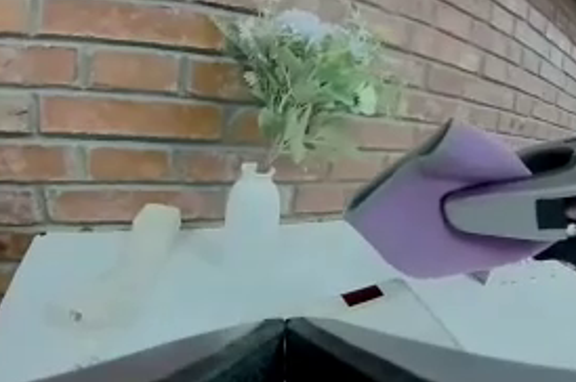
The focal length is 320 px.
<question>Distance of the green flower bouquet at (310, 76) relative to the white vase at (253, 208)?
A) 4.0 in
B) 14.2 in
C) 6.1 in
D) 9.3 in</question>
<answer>C</answer>
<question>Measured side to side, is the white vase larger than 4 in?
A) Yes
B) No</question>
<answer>B</answer>
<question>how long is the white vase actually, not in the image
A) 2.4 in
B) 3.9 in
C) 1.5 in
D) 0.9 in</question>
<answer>B</answer>
